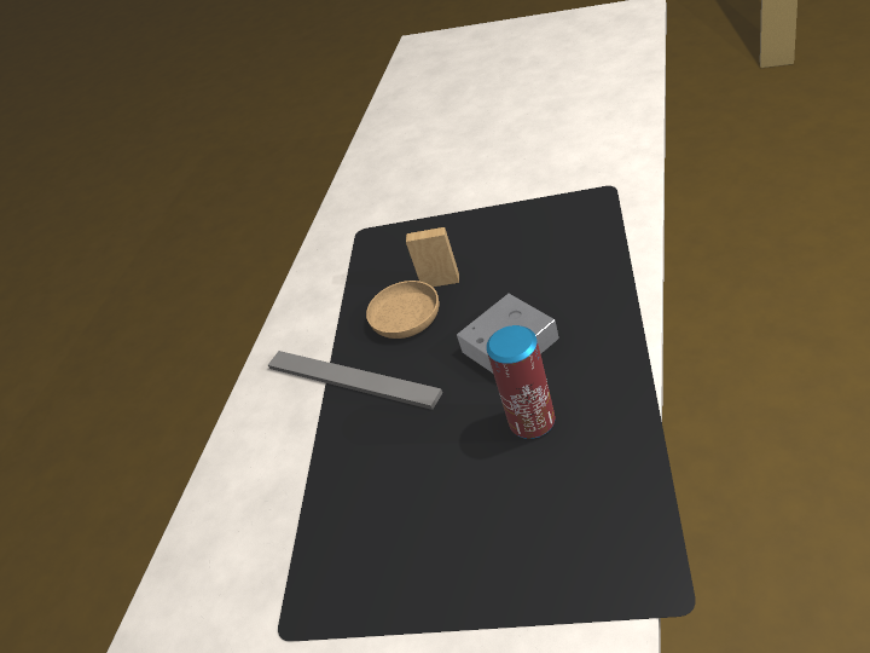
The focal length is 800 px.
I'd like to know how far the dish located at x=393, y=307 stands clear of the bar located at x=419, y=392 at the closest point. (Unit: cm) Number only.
5.9
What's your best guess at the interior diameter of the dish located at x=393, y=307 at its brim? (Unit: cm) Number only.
9.6
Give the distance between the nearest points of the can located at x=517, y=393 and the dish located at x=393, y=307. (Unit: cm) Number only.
18.8
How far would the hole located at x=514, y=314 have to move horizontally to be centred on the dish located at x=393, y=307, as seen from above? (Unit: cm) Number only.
16.7
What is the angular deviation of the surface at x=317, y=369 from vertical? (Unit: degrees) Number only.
89
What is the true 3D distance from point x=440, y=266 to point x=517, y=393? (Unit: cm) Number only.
31.0
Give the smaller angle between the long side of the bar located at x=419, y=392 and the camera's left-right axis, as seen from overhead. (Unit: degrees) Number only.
28
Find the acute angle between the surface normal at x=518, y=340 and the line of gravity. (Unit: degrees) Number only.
0
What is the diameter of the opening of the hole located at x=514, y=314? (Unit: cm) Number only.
1.6
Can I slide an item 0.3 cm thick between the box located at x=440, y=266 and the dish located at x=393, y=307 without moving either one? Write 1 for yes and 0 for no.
1
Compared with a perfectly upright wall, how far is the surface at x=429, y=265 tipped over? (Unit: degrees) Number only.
0
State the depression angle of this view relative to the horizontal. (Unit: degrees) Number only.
42
